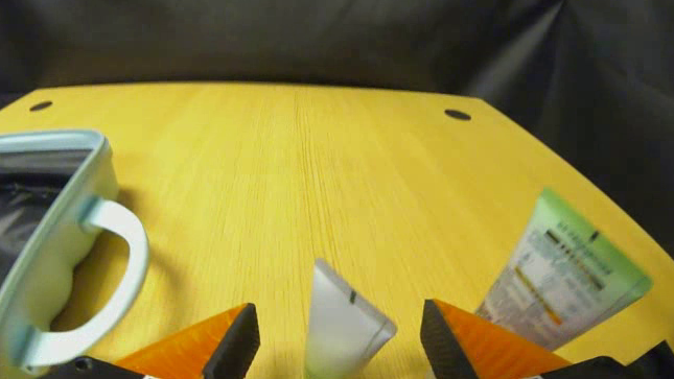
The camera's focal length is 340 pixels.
point-to-point distance the bench at [301, 156]–the spot at pixel [502, 335]: 0.338 meters.
point-to-point distance the larger green-topped tube at [562, 276]–the spot at pixel [95, 175]: 0.300 meters.
point-to-point distance the spot at pixel [361, 203]–the spot at pixel [216, 118]: 0.288 meters.
point-to-point distance the spot at pixel [490, 350]–the spot at pixel [112, 54]: 0.779 meters.
shallower of the spot at pixel [278, 312] and the larger green-topped tube at [562, 276]: The larger green-topped tube at [562, 276].
